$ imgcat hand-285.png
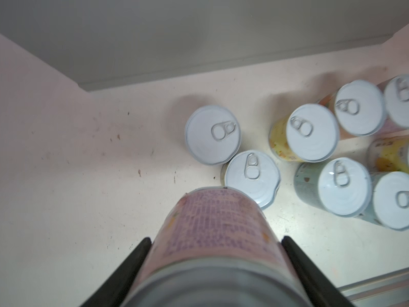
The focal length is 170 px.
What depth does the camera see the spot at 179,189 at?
~11.0 inches
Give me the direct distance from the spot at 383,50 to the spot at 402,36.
~2.0 inches
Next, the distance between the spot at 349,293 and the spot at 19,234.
~20.6 inches
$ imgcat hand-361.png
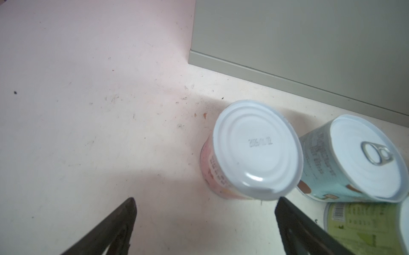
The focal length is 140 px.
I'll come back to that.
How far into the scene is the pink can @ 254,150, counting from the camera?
~4.5 inches
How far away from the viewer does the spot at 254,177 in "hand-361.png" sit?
~4.1 inches
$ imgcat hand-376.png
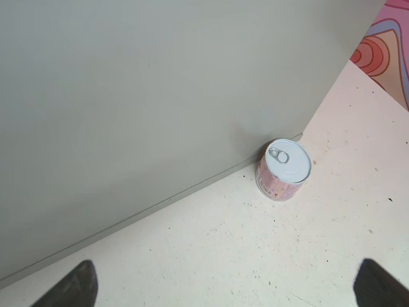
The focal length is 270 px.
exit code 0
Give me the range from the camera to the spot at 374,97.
~23.4 inches
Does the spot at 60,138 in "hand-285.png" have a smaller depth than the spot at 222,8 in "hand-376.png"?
no
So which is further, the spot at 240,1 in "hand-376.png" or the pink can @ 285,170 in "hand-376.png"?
the pink can @ 285,170 in "hand-376.png"
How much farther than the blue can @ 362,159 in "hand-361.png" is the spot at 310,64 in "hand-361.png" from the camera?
~2.4 inches
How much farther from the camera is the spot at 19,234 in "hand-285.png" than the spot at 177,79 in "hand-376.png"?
2.5 inches
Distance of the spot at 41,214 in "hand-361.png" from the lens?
~4.6 inches
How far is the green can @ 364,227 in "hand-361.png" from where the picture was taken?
~4.9 inches
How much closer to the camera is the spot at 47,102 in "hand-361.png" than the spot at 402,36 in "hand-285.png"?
5.6 inches
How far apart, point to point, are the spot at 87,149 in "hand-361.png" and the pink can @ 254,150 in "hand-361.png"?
~6.3 inches
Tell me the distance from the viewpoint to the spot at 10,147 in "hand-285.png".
~11.2 inches
